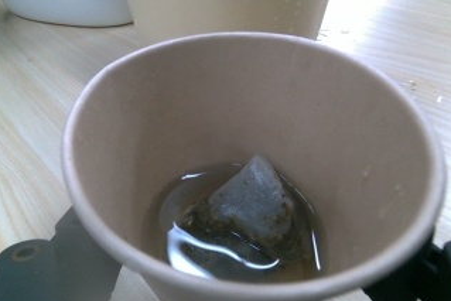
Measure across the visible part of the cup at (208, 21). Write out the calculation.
True size ≈ 12.2 cm
Edge pixels: (135, 21), (320, 21)
Size in pixels = 320 − 135 = 185 px
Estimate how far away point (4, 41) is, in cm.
28.1
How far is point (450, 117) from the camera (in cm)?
18.4
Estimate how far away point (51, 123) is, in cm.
19.4
